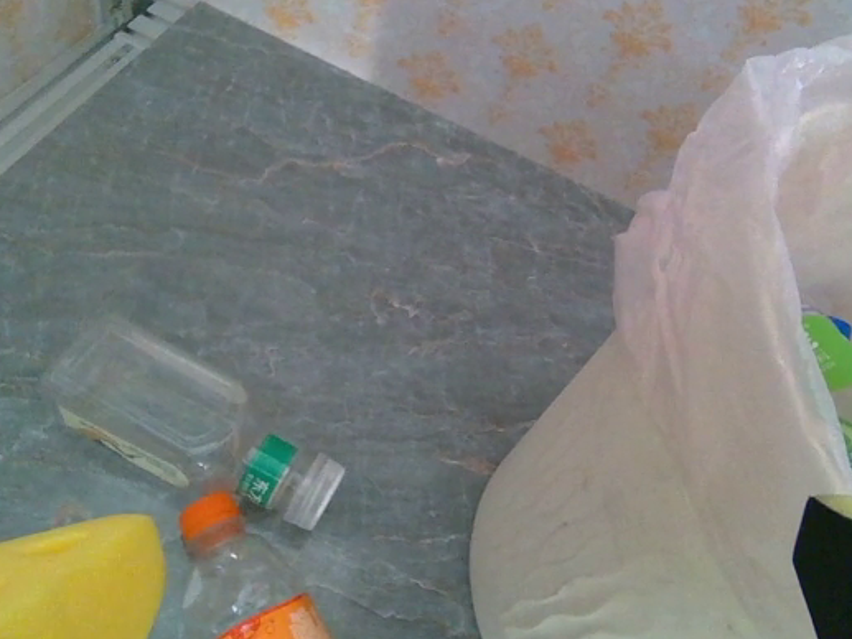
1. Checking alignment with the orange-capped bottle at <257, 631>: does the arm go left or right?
Left.
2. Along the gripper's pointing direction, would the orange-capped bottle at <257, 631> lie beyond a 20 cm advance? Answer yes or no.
No.
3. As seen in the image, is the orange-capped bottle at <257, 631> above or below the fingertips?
Below.
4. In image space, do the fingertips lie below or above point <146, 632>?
Above.
